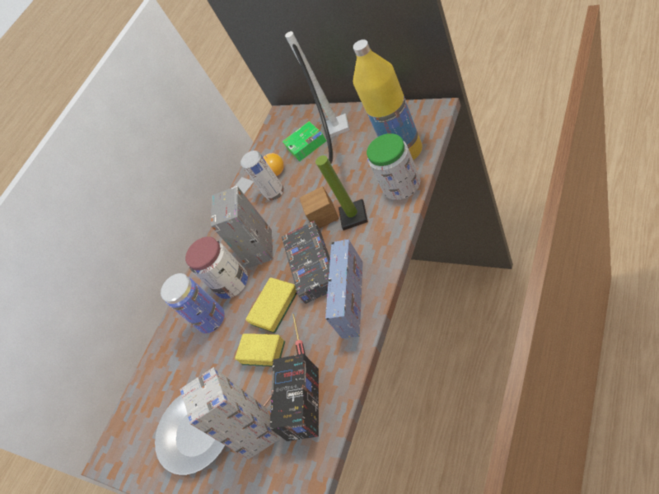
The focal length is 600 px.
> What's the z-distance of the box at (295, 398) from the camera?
1071 mm.
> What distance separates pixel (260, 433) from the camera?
1077 mm.
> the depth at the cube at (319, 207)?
1333 mm.
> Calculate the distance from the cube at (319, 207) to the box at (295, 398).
445 mm.
